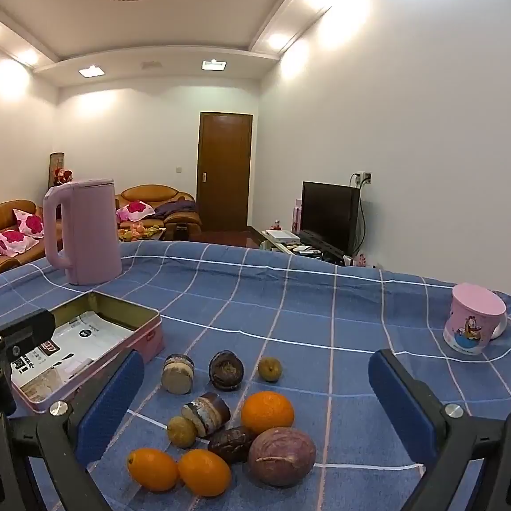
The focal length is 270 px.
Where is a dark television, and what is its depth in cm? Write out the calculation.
Position in the image: (329, 207)
Opposite edges: (326, 250), (331, 184)
Size in the image = sqrt((331 - 326)^2 + (250 - 184)^2) = 66 px
Real size ≈ 47.5 cm
Depth = focal length * real size / size in the image = 270 * 47.5 / 66 = 194.3 cm
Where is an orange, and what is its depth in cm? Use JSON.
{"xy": [265, 410], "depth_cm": 20.8}
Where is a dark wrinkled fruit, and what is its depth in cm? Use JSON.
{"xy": [230, 444], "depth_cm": 17.4}
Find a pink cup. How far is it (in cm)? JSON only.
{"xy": [477, 312], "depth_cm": 29.1}
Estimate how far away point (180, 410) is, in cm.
23.3
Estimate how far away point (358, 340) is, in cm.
36.8
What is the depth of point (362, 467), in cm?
17.2
